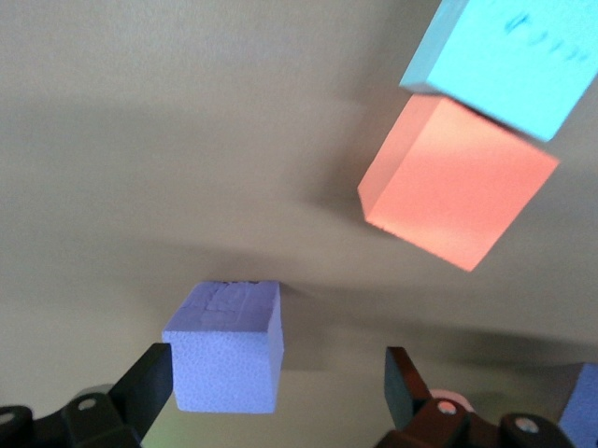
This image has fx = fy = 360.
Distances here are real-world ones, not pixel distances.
- Give me the direct distance from the spot at pixel <538, 59> to the spot at pixel <549, 431>.
- 13.2 centimeters
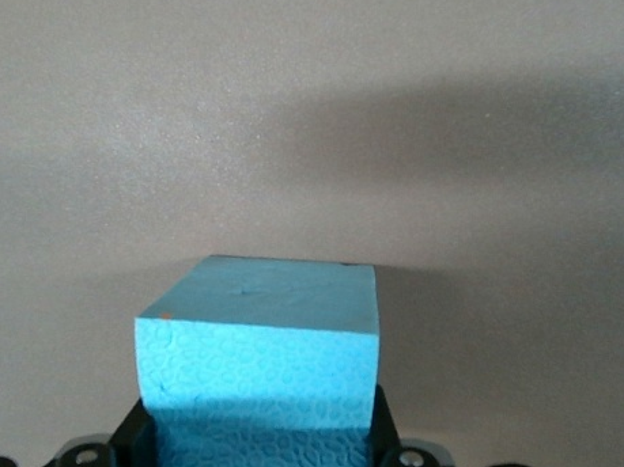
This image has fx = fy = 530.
- Give me the direct distance from the spot at pixel <403, 136> to the spot at pixel <269, 258>.
- 6.1 centimeters
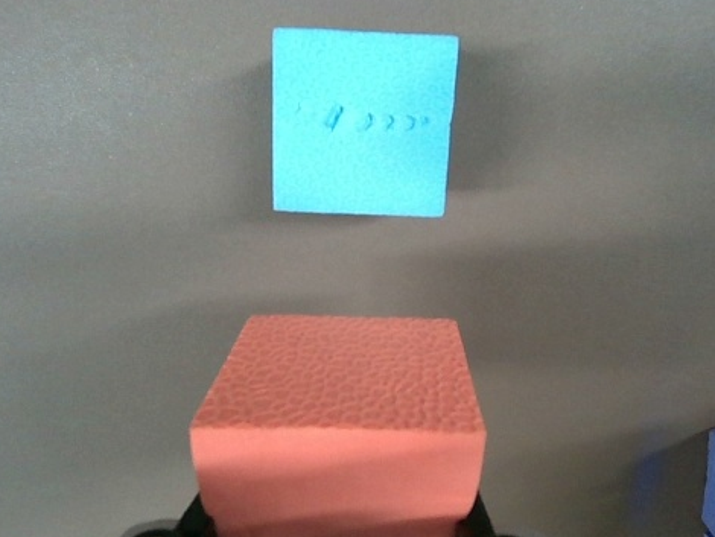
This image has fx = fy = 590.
- Give me the direct distance from the spot at pixel <551, 58> to the spot at pixel <305, 43>.
- 11.2 centimeters
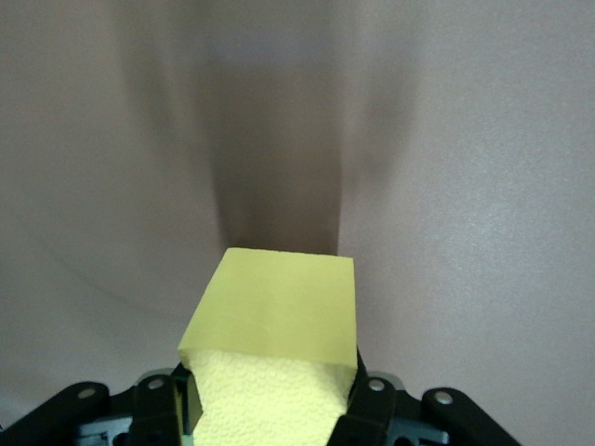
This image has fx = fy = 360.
- Give me the direct distance from the spot at pixel <104, 389> to the spot at pixel <525, 334>.
- 21.0 centimeters
